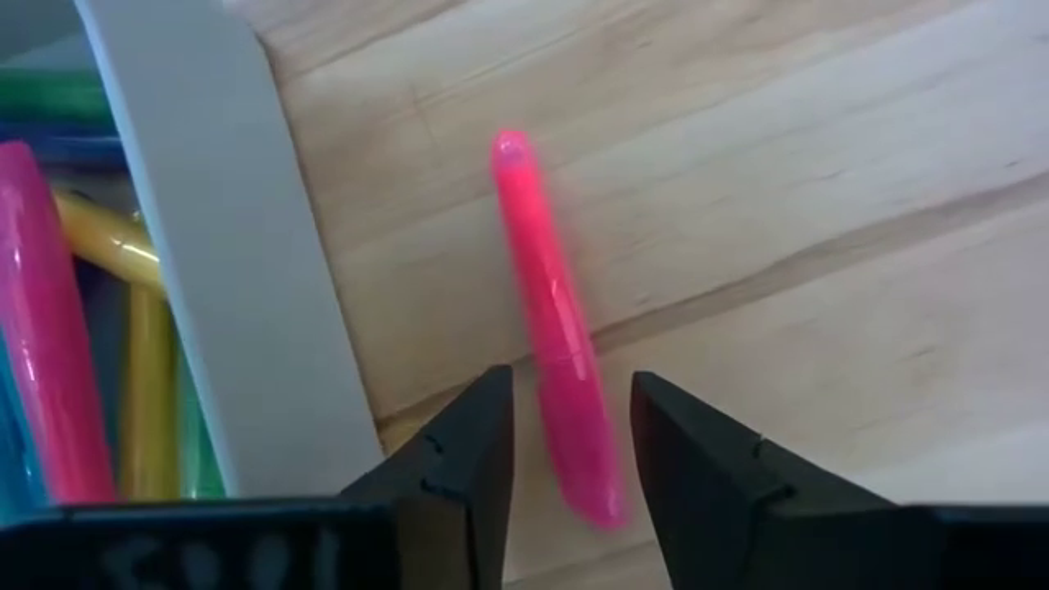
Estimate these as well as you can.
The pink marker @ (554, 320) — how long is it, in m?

0.088 meters

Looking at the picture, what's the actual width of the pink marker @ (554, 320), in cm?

1.2 centimeters

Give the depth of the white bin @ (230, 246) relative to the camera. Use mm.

93 millimeters

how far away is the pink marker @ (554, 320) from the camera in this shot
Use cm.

11.1 centimeters

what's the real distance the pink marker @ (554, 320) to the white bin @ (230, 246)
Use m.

0.062 meters

